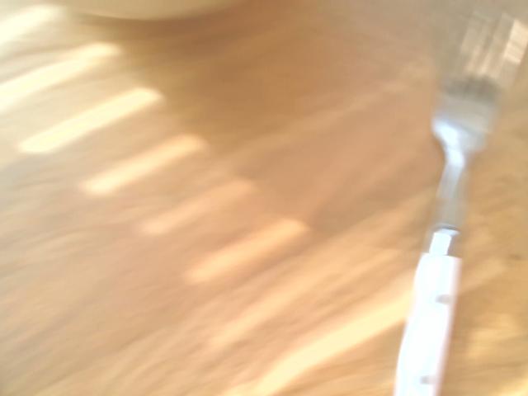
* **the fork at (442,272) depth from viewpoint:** 23 centimeters.
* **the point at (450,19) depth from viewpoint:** 24 centimeters.
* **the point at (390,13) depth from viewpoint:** 24 centimeters.
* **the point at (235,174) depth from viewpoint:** 23 centimeters.
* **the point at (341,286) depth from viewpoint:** 23 centimeters.
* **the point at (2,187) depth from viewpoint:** 22 centimeters.
